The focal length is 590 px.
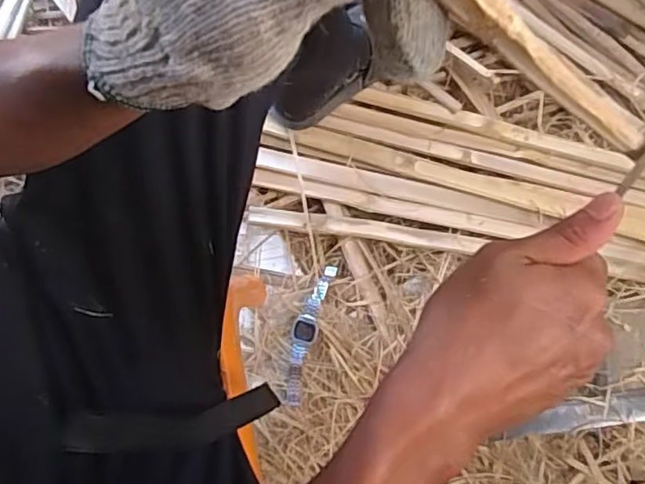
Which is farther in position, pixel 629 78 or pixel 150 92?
pixel 629 78

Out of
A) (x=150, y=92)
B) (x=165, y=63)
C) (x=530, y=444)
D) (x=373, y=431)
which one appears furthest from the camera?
(x=530, y=444)

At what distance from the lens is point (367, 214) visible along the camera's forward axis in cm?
78.8

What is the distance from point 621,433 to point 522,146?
1.208 feet

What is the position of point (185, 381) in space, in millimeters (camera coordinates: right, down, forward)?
(-90, 92, 392)

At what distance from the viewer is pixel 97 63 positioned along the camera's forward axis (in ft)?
0.725

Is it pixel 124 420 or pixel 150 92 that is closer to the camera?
pixel 150 92

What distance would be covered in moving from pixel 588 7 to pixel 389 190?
0.393m

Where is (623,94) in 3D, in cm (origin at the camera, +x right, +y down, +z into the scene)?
(40.8, -20.0, 80.3)

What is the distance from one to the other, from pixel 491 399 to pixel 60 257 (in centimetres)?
29.0

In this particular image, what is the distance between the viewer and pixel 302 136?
797 millimetres

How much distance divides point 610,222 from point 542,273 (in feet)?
0.133

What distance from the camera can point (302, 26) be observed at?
0.168 metres

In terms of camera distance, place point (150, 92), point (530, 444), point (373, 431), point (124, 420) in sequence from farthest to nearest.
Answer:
point (530, 444), point (124, 420), point (373, 431), point (150, 92)

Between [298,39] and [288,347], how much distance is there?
617 millimetres

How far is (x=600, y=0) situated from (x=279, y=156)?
0.507 m

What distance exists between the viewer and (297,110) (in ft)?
2.524

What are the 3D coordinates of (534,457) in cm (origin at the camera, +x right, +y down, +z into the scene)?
(24.6, 24.9, 68.8)

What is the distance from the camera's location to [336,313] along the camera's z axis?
762mm

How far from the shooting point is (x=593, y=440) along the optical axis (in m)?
0.687

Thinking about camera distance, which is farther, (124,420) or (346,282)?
(346,282)

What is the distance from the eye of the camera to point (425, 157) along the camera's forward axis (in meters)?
0.805

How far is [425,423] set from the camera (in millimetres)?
253
